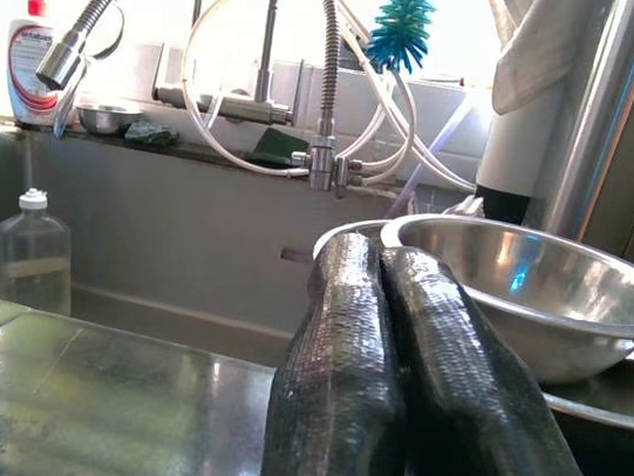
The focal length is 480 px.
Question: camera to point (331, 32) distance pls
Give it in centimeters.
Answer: Depth: 42 cm.

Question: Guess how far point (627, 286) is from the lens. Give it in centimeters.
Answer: The depth is 21 cm.

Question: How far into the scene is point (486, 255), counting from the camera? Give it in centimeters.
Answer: 27 cm or so.

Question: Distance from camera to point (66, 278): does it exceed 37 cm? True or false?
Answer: true

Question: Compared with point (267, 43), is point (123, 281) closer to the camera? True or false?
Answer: false

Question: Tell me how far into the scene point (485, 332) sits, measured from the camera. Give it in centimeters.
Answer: Point (485, 332) sits about 6 cm away.

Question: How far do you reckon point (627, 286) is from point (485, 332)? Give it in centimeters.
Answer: roughly 18 cm

